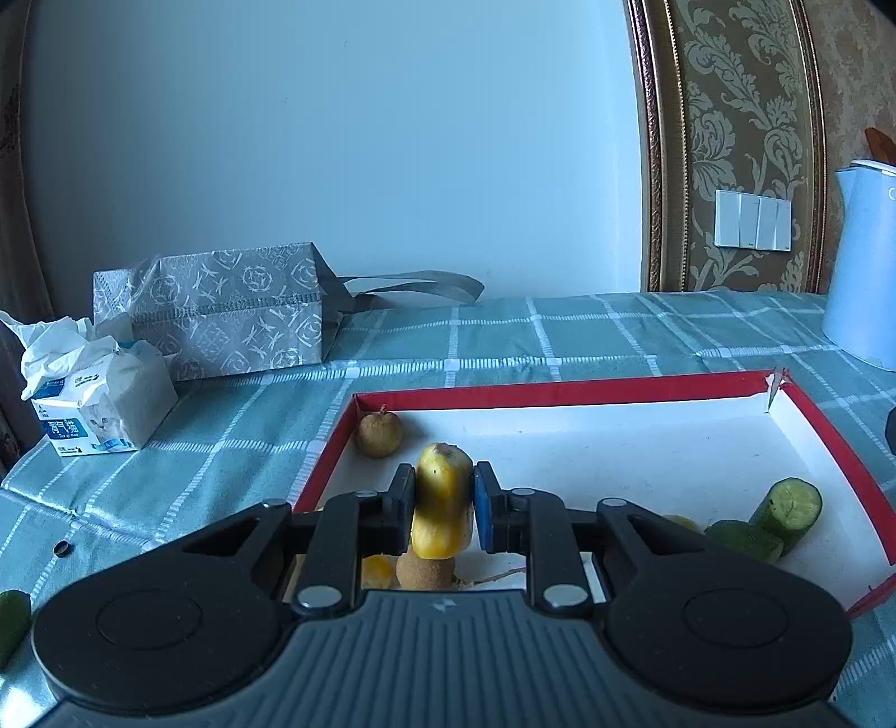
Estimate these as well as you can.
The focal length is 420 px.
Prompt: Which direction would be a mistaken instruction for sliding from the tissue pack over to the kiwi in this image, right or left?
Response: left

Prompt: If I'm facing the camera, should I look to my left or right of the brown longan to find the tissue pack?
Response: right

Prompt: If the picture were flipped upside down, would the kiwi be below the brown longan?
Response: no

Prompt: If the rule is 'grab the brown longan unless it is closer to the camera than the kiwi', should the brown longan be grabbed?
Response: yes

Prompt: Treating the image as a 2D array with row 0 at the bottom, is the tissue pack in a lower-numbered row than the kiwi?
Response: no

